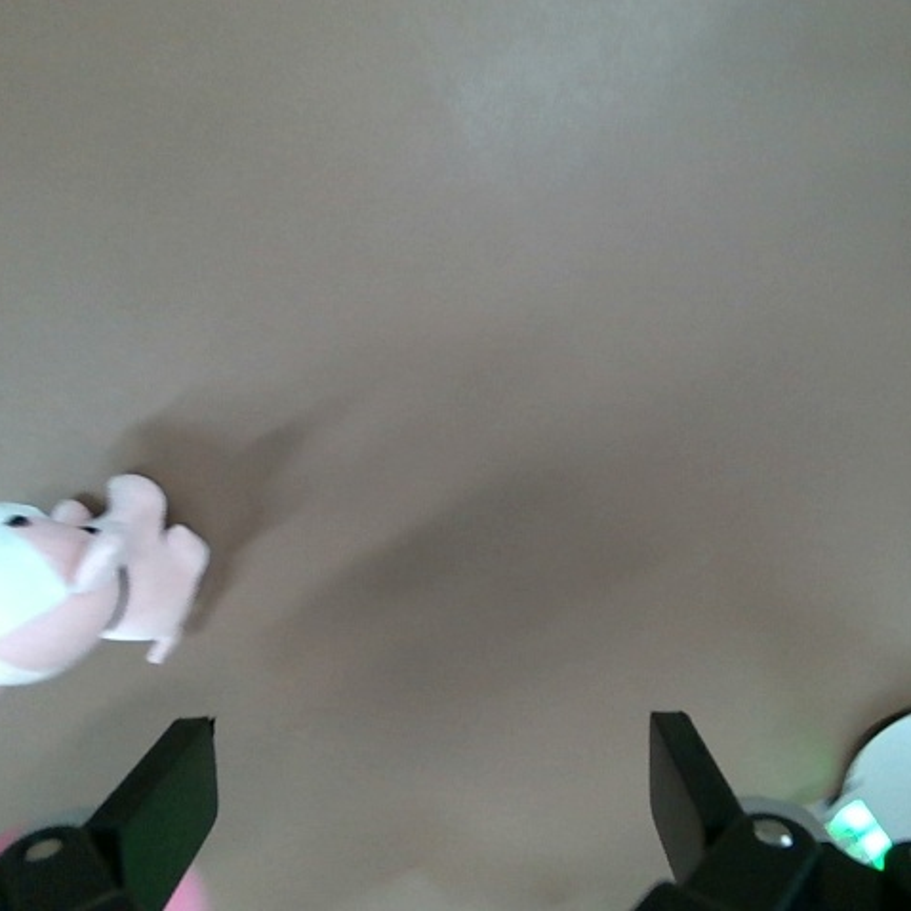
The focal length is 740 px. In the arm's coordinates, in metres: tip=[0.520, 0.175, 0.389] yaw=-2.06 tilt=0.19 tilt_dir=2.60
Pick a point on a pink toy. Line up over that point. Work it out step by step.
Pink toy: at (21, 587)
Where the gripper would land: (464, 377)
Gap right in the picture ≈ -0.252 m
Gap up in the picture ≈ -0.087 m
Picture right, in the arm's axes = (cos(yaw), sin(yaw)) = (cos(-2.06), sin(-2.06)) = (-0.470, -0.883)
Picture up, in the arm's axes = (-sin(yaw), cos(yaw)) = (0.883, -0.470)
Move = gap right × picture right + gap up × picture up = -0.252 × (-0.470, -0.883) + (-0.087) × (0.883, -0.470) = (0.042, 0.263) m
Goal = tip + move = (0.520, 0.175) + (0.042, 0.263) = (0.562, 0.438) m
Length of the move = √(0.042² + 0.263²) = 0.266 m
Lined up to begin with (within 0.02 m)? 0.266 ≥ 0.02, so no
